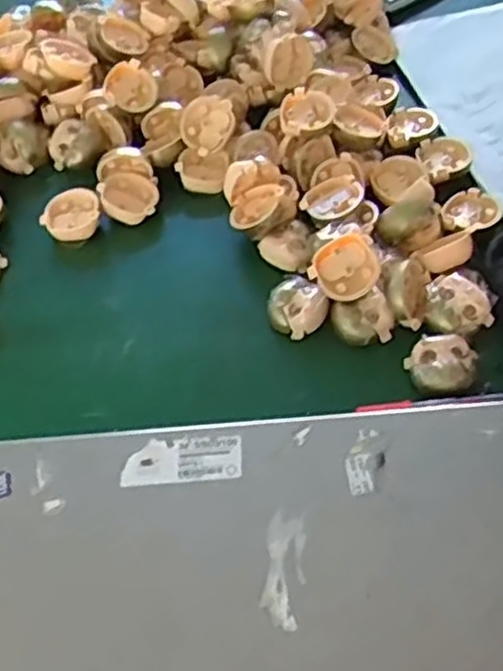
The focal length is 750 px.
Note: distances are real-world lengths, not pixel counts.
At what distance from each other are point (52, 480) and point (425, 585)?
0.24 metres

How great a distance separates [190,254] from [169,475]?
0.22 meters

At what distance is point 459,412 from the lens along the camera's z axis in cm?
49.2

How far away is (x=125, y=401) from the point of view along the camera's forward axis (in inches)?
22.04

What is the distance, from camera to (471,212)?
2.014 ft

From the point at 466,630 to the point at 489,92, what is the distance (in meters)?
0.50

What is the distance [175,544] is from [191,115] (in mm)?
386

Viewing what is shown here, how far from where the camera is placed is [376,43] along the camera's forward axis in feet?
2.47

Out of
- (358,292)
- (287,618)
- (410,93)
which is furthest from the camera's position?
(410,93)

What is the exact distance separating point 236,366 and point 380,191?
202 mm

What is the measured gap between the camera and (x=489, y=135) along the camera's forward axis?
0.68m

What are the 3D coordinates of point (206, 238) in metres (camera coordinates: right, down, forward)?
(-0.038, -0.084, 0.642)

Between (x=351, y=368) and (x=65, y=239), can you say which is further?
(x=65, y=239)

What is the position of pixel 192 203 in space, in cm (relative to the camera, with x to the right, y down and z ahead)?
(-5.3, -11.8, 67.0)

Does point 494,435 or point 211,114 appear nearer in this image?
point 494,435

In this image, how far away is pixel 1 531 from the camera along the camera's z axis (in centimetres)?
48.0

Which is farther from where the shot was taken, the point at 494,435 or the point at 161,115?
the point at 161,115

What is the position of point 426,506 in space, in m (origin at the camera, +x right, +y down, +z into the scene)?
(0.108, 0.106, 0.458)

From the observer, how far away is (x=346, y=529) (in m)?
0.45

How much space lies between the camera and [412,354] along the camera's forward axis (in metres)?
0.54

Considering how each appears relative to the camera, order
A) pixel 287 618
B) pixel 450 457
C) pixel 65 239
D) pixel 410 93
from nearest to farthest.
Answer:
pixel 287 618, pixel 450 457, pixel 65 239, pixel 410 93

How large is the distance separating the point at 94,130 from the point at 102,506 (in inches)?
14.86

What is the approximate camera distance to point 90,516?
480 millimetres
